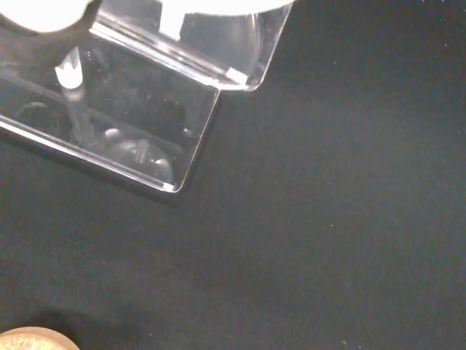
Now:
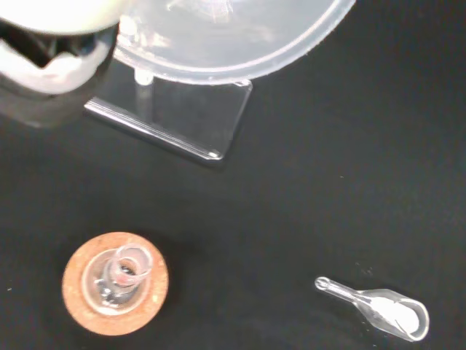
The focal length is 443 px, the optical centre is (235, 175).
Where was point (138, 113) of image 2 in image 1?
[60, 129]
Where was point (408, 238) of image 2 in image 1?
[411, 297]
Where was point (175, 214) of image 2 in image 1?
[110, 276]
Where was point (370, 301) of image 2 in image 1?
out of view
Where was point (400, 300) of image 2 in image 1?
out of view
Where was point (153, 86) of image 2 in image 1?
[82, 89]
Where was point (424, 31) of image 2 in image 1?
[447, 16]
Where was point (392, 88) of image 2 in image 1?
[403, 94]
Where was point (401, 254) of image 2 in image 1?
[401, 318]
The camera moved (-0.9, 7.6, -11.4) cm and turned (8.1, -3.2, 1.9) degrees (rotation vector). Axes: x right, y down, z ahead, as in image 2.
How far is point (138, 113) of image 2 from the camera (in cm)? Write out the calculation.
Match in image 1: (60, 129)
Lens distortion: small
Without the rotation = (60, 129) rotated by (-8.1, 3.2, -1.9) degrees = (88, 197)
Parallax in y = 197 − 113 = 84 px
Pixels from centre = 197 − 175 = 22 px
Depth = (focal length × move down − pixels from centre × move ahead) ÷ parallax = (443 × 7.6 − 22 × (-11.4)) ÷ 84 = (3366.8 − (-250.8)) ÷ 84 = 3617.6 ÷ 84 = 43.1 cm
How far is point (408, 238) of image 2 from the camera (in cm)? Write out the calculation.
Match in image 1: (411, 297)
Lens distortion: small
Without the rotation = (411, 297) rotated by (-8.1, 3.2, -1.9) degrees = (456, 365)
Parallax in y = 365 − 238 = 127 px
Pixels from centre = 365 − 175 = 190 px
Depth = (focal length × move down − pixels from centre × move ahead) ÷ parallax = (443 × 7.6 − 190 × (-11.4)) ÷ 127 = (3366.8 − (-2166)) ÷ 127 = 5532.8 ÷ 127 = 43.6 cm
